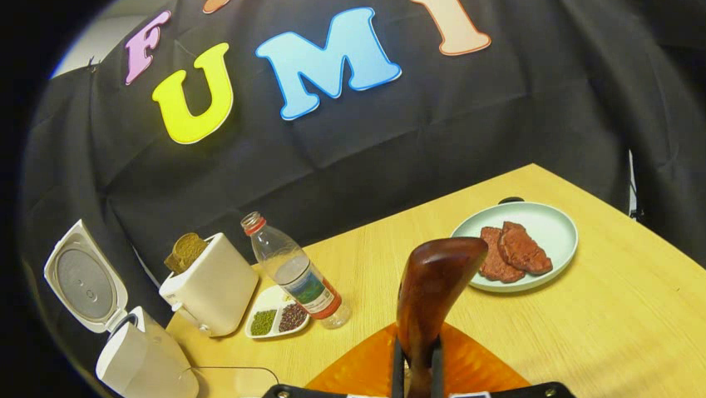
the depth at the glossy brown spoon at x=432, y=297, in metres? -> 0.085 metres.
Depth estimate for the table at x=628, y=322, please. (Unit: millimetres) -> 131 millimetres.
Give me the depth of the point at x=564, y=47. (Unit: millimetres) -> 513 millimetres.
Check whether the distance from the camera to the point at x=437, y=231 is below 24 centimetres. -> No.
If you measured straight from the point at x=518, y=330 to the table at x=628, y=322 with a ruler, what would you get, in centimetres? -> 13.2 centimetres.
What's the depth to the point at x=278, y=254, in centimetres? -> 33.4 centimetres.
